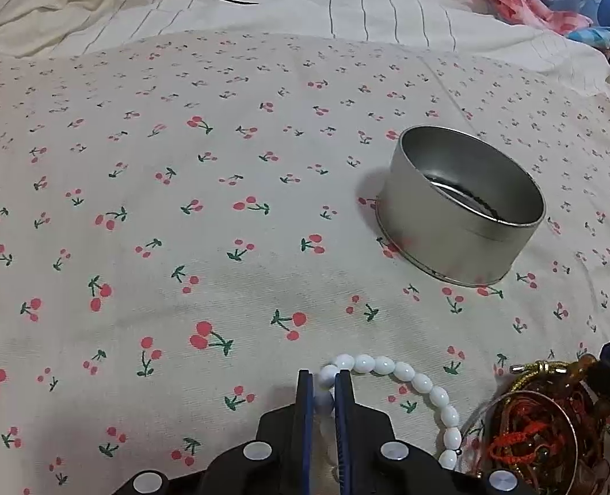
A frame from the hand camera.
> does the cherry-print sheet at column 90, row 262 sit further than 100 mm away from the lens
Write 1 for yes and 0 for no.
1
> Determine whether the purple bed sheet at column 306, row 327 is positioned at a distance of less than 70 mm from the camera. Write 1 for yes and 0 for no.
I don't see any purple bed sheet in this image.
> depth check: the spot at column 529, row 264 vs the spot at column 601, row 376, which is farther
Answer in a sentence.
The spot at column 529, row 264 is farther.
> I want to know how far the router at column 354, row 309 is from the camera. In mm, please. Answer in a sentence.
I'd need a view that shows the router, and this one doesn't.
